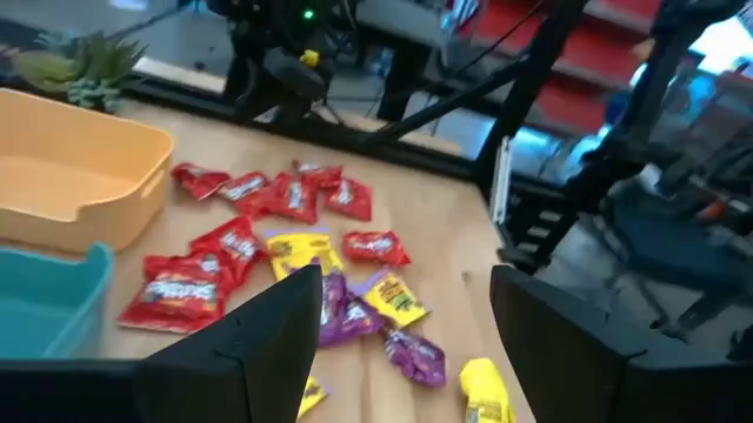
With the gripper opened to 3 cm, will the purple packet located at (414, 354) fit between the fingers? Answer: no
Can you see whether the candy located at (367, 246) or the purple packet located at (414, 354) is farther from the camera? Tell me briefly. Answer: The candy.
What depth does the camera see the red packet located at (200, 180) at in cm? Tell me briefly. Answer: Roughly 46.7 cm from the viewpoint.
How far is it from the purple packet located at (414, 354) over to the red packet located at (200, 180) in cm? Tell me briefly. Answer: Close to 32.6 cm.
